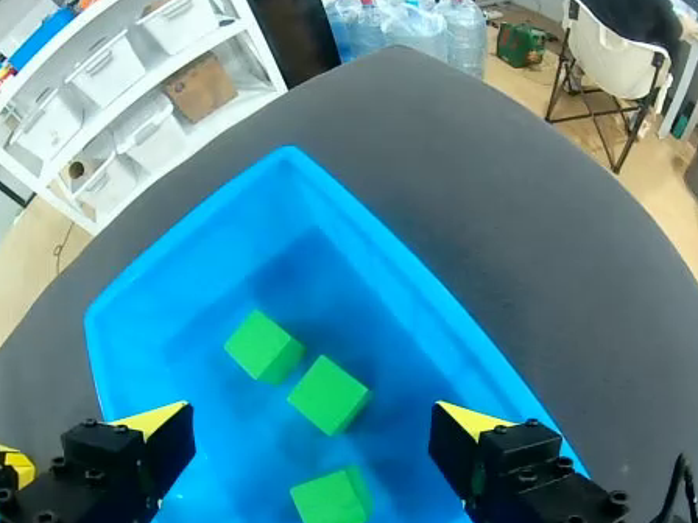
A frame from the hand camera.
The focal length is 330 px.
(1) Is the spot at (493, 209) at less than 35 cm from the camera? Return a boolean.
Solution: true
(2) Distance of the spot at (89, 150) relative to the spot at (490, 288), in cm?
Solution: 149 cm
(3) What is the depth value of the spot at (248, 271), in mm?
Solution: 220 mm
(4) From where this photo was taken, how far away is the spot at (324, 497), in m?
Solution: 0.12 m
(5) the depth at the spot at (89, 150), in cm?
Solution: 100 cm
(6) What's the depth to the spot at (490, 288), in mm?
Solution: 191 mm
